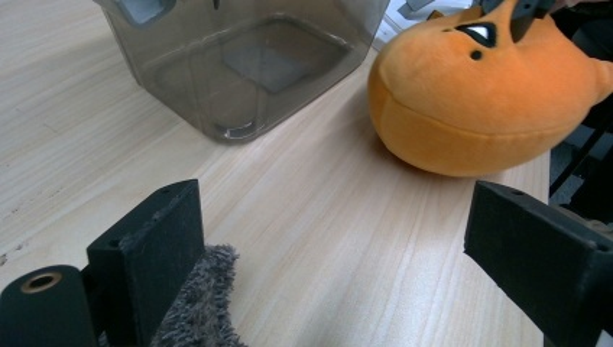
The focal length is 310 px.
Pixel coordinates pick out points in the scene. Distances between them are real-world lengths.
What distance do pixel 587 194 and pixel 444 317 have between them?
448 mm

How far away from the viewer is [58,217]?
176mm

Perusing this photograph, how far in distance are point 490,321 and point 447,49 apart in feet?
0.498

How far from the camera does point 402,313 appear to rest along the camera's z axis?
169 mm

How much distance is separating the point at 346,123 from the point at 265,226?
115 mm

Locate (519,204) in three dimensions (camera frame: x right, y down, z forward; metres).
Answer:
(0.054, 0.008, 0.079)

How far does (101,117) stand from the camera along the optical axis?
227mm

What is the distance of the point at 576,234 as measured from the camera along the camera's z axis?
0.065 metres

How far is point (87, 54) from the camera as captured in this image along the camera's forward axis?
0.884ft

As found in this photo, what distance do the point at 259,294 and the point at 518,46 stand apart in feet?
0.643

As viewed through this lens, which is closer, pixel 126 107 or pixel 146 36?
pixel 146 36

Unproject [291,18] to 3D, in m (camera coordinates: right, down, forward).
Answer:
(-0.009, -0.090, 0.180)

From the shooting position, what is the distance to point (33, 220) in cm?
17.3

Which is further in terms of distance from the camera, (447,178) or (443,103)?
(447,178)

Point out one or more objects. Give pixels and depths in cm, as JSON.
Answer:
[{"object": "grey fuzzy cloth", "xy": [201, 307], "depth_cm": 14.4}]

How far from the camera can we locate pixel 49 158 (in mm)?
200

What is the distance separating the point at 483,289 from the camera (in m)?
0.184

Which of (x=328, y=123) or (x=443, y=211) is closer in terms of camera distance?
(x=443, y=211)
